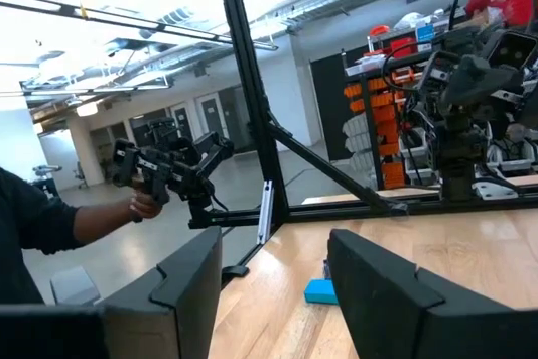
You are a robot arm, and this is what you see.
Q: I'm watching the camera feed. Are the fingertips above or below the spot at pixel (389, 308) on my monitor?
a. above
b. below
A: a
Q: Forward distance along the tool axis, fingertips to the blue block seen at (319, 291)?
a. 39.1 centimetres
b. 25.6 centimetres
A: b
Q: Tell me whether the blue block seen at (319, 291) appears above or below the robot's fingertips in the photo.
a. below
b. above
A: a
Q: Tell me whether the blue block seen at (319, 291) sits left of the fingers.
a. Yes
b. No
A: b
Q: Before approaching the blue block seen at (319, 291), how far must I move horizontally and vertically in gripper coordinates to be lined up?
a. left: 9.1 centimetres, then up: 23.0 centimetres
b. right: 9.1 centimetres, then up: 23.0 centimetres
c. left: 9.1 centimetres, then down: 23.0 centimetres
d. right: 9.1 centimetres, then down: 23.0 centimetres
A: d
